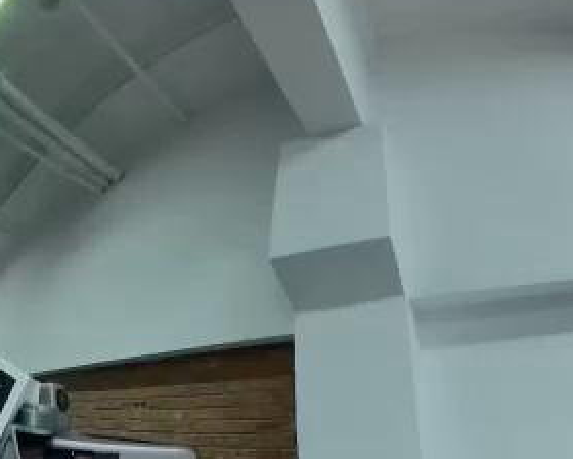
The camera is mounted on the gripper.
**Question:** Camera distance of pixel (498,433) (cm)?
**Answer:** 69cm

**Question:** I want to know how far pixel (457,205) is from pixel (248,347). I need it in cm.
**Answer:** 109cm

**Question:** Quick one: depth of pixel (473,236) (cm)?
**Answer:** 95cm

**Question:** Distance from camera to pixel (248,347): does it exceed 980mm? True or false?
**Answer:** true

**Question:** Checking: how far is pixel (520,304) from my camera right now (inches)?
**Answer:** 35in

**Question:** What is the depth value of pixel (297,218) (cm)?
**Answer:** 114cm

